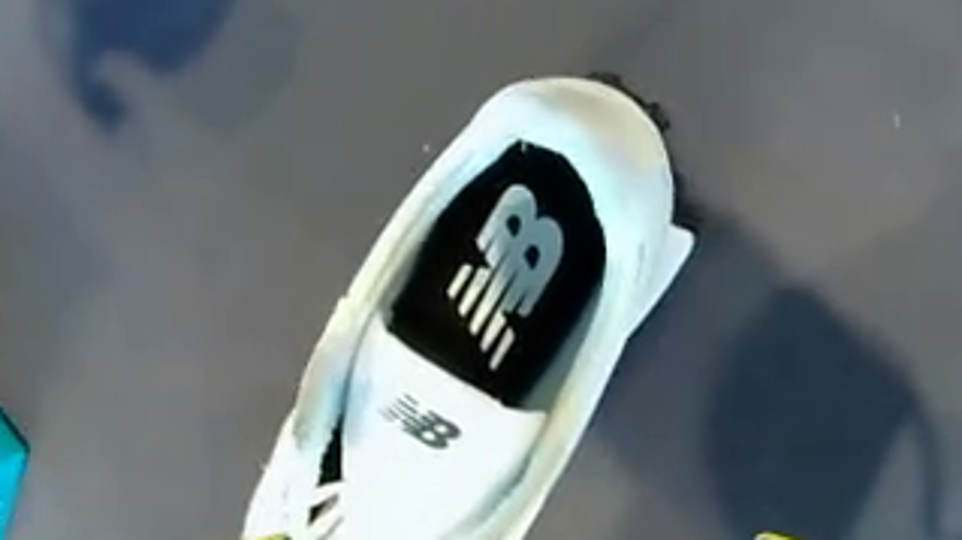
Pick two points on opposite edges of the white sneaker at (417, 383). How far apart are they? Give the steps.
Physical size ≈ 7.8 cm
Opposite edges: (323, 330), (565, 467)
Apparent size = √((565 - 323)² + (467 - 330)²) = 278 px
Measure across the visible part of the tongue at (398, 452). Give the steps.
Physical size ≈ 4.7 cm
Opposite edges: (345, 423), (490, 503)
Apparent size = √((490 - 345)² + (503 - 423)²) = 166 px
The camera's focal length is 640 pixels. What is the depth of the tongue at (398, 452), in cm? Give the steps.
Depth = focal length · physical size / apparent size = 640 · 4.7 / 166 = 18.1 cm
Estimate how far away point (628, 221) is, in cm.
15.1
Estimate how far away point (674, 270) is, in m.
0.244
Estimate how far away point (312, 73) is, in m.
0.259
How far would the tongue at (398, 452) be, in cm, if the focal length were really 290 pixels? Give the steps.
Depth = focal length · physical size / apparent size = 290 · 4.7 / 166 = 8.2 cm
